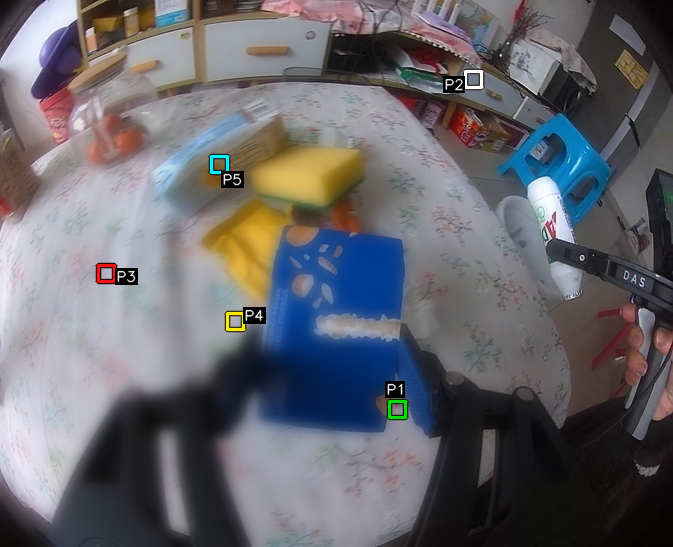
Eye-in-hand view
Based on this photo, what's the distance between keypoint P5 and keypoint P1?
They're about 23.7 cm apart.
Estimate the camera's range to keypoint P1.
Roughly 16.1 cm from the viewpoint.
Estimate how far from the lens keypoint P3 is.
The camera is 16.5 cm from keypoint P3.
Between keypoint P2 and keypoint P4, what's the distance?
118.7 cm
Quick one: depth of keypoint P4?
About 17.6 cm.
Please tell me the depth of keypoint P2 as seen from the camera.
73.0 cm, roughly.
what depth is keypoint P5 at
The depth is 19.1 cm.
